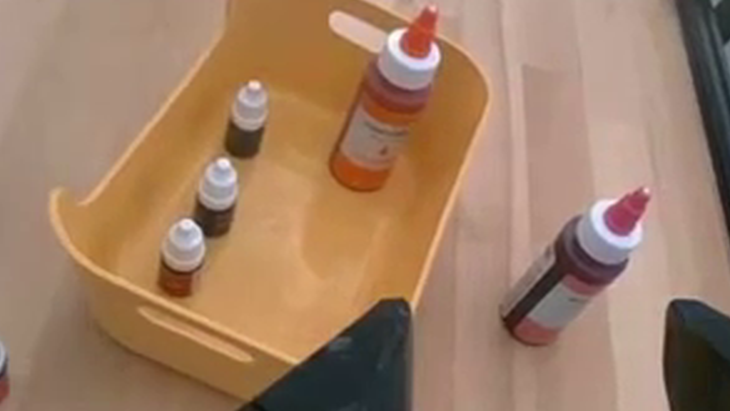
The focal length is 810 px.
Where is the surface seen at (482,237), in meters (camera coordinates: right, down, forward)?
(0.068, 0.018, 0.461)

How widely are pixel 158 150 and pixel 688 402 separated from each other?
332 mm

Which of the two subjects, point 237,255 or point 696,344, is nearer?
point 696,344

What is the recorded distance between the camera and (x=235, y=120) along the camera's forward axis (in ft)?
1.373

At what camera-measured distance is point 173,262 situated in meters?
0.363

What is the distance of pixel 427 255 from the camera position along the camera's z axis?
344 millimetres

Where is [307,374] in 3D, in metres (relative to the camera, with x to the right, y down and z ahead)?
(-0.006, 0.017, 0.083)

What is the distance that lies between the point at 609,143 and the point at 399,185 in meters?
0.175

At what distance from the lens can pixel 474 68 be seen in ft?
1.358

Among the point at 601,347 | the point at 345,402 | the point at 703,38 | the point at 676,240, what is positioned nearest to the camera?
the point at 345,402

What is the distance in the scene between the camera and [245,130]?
0.422 m

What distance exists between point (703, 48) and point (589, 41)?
10.1 cm

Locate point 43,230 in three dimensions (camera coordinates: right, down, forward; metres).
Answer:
(-0.147, 0.011, 0.389)

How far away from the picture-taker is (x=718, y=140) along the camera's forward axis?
0.563 m

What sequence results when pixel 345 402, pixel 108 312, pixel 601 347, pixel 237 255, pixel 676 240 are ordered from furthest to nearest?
pixel 676 240 > pixel 601 347 > pixel 237 255 > pixel 108 312 > pixel 345 402

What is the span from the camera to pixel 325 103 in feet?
1.527

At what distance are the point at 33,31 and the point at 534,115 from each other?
303mm

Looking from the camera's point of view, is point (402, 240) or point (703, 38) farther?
point (703, 38)

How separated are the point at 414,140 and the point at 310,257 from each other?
3.47 inches

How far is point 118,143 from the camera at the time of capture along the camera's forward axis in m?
0.428

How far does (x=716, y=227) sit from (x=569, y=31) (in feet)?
0.605

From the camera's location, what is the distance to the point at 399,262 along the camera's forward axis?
0.404 meters

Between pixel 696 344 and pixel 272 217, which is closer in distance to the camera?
pixel 696 344
